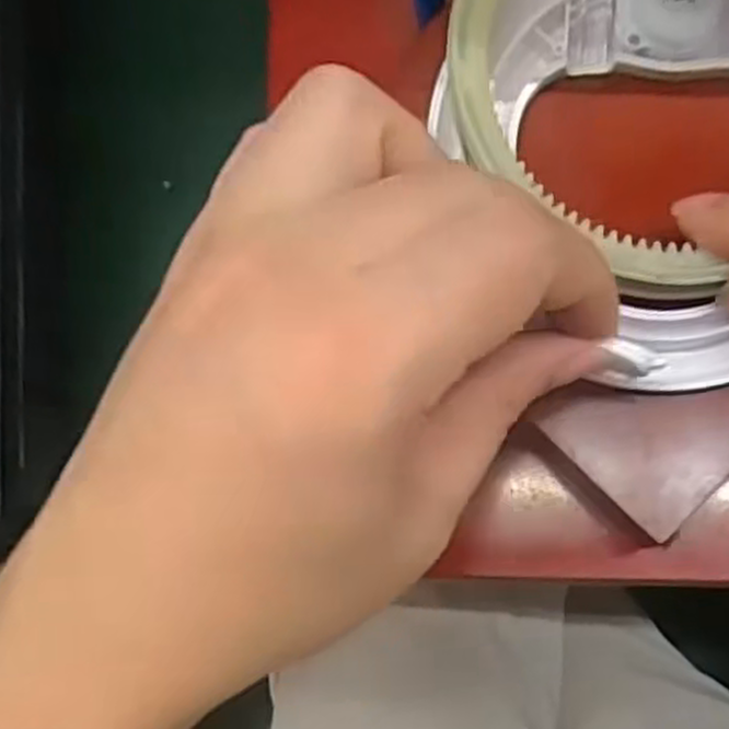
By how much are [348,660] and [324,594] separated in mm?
250

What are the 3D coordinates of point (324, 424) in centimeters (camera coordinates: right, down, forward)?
(-0.6, 1.2, 15.4)

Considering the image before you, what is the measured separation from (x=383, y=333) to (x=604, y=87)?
0.151 m

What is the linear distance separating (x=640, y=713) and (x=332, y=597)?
33.7cm

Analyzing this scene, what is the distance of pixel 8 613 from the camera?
7.17 inches

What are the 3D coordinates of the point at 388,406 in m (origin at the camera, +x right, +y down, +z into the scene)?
(0.005, 0.009, 0.155)

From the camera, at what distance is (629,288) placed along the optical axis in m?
0.231

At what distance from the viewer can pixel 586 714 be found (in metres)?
0.442

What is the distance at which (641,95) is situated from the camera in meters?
0.264

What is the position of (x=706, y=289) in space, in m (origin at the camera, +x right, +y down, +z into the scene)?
(0.093, -0.020, 0.225)

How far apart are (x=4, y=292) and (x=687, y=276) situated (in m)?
0.204

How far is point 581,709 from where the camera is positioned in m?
0.444

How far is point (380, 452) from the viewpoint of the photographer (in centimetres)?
15.9

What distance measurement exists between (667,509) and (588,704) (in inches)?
10.48

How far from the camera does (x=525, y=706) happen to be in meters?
0.415

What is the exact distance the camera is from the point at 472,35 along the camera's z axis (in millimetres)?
248

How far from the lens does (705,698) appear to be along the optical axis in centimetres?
42.7
